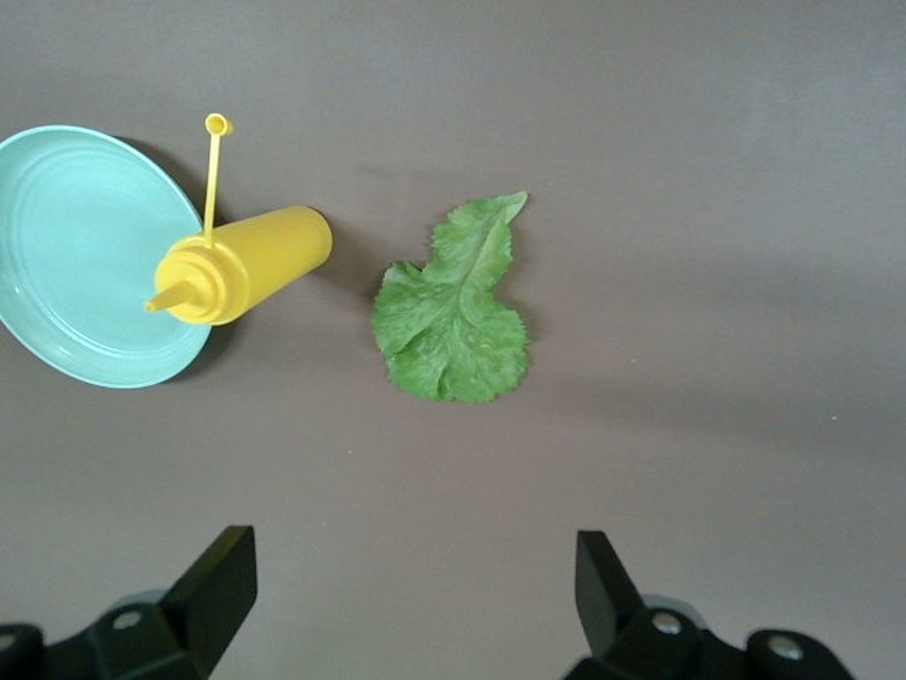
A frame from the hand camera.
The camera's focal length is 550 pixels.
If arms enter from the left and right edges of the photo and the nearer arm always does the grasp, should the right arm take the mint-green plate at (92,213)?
No.

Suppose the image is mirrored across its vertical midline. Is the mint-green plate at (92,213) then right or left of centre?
Right.

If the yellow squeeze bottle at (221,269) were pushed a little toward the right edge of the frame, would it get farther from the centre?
No.

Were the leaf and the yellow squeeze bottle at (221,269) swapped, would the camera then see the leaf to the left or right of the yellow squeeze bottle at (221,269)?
Left.

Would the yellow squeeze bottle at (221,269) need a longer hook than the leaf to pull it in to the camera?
No.

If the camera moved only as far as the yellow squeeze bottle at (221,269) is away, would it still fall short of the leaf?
Yes.

